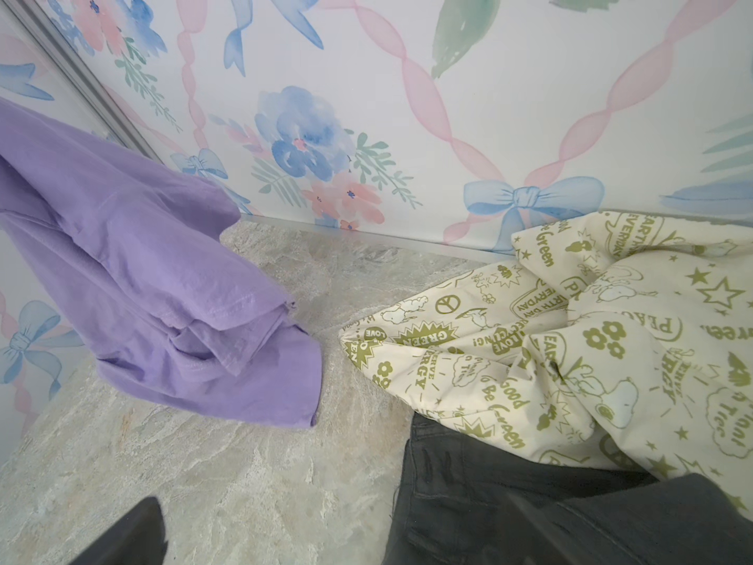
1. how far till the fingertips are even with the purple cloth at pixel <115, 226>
Around 8.1 in to go.
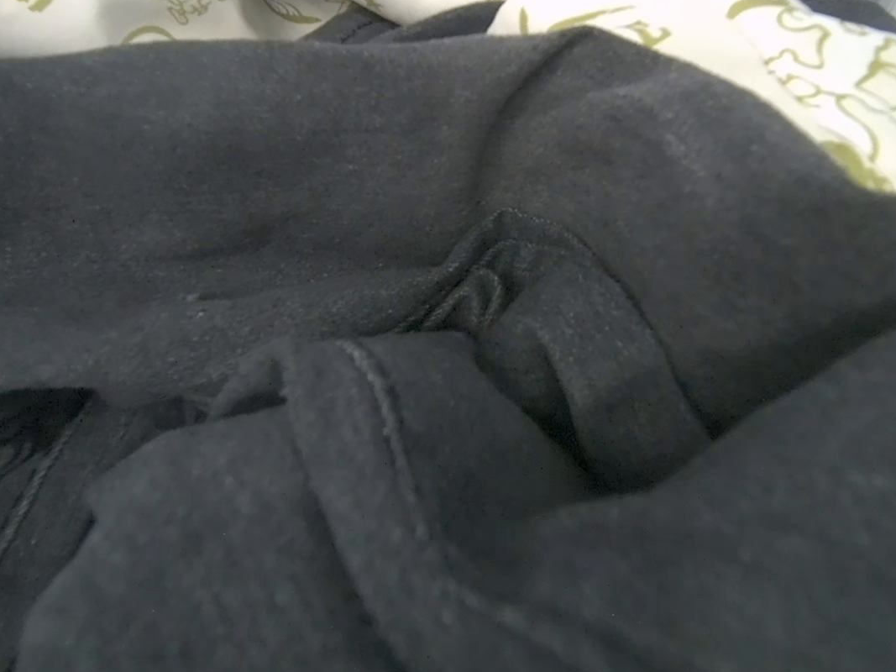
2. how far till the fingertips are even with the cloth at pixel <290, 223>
Around 2.3 in to go.
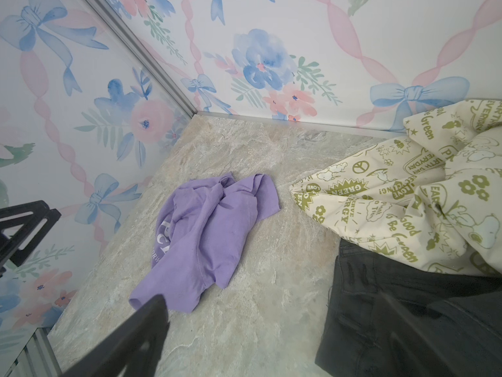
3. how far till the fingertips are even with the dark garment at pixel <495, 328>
Around 1.8 in to go.
